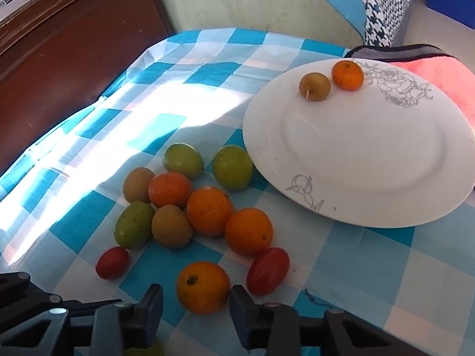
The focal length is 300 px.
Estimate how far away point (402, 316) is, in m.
0.13
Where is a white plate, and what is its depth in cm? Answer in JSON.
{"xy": [389, 152], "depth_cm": 18.4}
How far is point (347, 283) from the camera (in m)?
0.15
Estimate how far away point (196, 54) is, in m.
0.38
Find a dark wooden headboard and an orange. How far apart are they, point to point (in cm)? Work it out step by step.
Dark wooden headboard: pixel (47, 63), depth ≈ 30.7 cm
Orange: pixel (203, 283), depth ≈ 15.8 cm
Difference in the image plane ≈ 30.6 cm
Depth difference = 30.7 - 15.8 = 14.9 cm
Distance = sqrt(difference in the image plane^2 + depth difference^2) = sqrt(30.6^2 + 14.9^2) = 34.0 cm
